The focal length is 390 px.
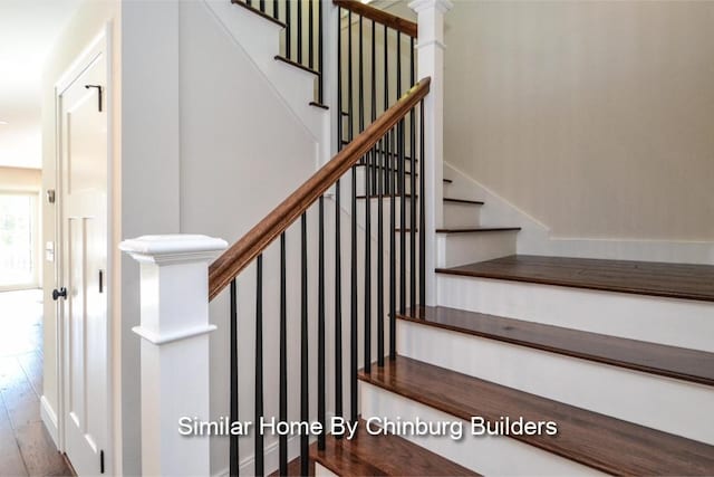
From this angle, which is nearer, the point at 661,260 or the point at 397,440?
the point at 397,440

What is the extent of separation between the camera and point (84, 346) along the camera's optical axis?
1913 millimetres

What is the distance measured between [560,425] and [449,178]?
7.37 feet

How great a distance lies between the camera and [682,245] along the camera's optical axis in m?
2.16

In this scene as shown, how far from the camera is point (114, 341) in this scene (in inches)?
60.7

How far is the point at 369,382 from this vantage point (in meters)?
1.39

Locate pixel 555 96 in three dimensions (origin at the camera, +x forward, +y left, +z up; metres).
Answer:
(2.58, -1.30, 0.93)

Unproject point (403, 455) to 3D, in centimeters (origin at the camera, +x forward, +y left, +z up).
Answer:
(120, -14, -67)

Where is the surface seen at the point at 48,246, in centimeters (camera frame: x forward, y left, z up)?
(263, 208, -5)

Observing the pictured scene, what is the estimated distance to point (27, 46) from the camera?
228cm

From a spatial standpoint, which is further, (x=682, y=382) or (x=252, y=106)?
(x=252, y=106)

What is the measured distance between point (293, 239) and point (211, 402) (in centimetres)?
88

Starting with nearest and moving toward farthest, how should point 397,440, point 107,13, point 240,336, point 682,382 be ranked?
point 682,382 → point 397,440 → point 107,13 → point 240,336

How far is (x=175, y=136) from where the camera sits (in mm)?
1593

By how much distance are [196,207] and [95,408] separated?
40.4 inches

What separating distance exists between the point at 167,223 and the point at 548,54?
2.56 metres

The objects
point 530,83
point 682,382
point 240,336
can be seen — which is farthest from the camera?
point 530,83

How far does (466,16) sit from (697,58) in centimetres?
155

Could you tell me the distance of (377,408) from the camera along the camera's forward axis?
139cm

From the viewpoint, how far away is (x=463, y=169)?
3.03 meters

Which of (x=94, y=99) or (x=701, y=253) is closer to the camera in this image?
(x=94, y=99)

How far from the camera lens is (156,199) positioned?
1.54 metres

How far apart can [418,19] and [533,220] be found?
1.53 m
